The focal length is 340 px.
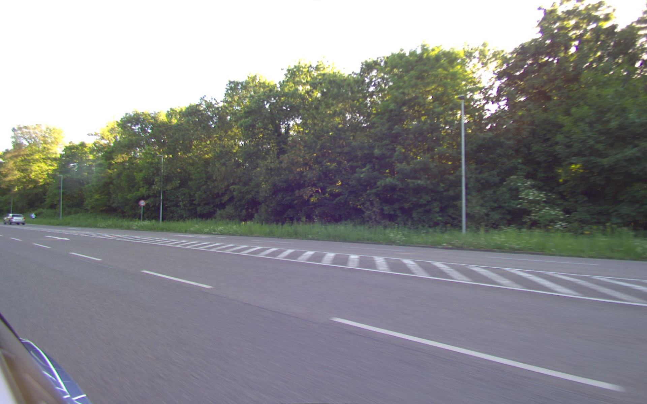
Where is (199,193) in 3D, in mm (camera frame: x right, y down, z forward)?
(-13941, -906, 39476)

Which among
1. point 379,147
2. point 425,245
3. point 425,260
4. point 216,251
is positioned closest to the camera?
point 425,260

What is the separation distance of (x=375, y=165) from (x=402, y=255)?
15348 millimetres

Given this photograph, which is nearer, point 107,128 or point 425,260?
point 425,260

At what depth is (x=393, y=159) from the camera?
23325mm

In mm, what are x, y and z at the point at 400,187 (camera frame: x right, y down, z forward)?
(5332, -850, 21838)

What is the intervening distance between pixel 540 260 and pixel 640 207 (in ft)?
34.3

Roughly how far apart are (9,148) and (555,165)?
103057 millimetres

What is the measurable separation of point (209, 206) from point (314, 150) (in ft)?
62.8

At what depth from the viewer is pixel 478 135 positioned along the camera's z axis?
76.5 ft

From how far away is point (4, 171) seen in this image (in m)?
77.7

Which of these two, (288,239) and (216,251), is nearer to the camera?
(216,251)

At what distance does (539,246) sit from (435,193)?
1210 centimetres

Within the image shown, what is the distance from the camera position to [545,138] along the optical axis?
2158 cm

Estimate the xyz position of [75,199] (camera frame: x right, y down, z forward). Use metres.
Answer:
(-48.11, -0.32, 66.73)

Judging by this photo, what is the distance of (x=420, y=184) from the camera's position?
2119 centimetres

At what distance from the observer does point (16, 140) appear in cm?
7914

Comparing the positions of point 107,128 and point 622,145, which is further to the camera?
point 107,128

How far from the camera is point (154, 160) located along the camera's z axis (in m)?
42.9

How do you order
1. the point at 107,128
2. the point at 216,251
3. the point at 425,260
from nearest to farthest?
1. the point at 425,260
2. the point at 216,251
3. the point at 107,128

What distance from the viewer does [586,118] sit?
60.4 ft

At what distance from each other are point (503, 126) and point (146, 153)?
161ft

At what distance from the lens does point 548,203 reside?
839 inches
